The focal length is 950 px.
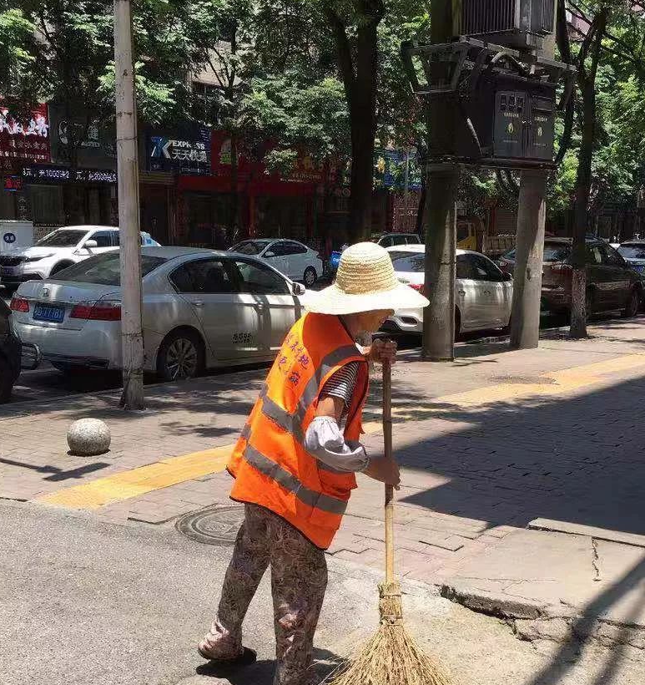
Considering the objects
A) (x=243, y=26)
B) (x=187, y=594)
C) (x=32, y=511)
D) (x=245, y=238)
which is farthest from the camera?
(x=245, y=238)

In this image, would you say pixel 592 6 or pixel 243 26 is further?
pixel 243 26

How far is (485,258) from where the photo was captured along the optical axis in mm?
15608

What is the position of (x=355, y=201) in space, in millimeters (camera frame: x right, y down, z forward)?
(439, -1883, 12796)

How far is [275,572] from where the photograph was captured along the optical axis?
3.55 metres

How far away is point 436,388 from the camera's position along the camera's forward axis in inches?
412

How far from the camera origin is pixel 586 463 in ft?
23.6

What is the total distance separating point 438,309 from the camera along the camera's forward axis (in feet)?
39.6

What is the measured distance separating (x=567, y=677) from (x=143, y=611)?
6.43 feet

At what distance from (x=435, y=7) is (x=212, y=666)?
32.5ft

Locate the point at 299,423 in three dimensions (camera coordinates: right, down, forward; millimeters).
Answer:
(-80, 290, 3386)

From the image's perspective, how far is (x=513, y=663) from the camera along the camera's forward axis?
4.07 m

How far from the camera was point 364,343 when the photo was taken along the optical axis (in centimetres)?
367

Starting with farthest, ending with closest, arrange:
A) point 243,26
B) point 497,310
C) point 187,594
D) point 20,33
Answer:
point 243,26 > point 20,33 > point 497,310 > point 187,594

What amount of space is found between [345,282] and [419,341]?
11.8 m

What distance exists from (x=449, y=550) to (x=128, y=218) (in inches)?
192

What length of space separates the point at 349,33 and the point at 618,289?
7740 mm

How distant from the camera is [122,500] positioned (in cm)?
626

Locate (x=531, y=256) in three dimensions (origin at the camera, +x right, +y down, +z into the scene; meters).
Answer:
(2.97, -1.22, 13.49)

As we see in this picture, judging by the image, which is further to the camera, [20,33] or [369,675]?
[20,33]

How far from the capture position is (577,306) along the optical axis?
15103 mm

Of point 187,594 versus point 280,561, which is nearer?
point 280,561

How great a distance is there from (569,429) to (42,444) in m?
4.49
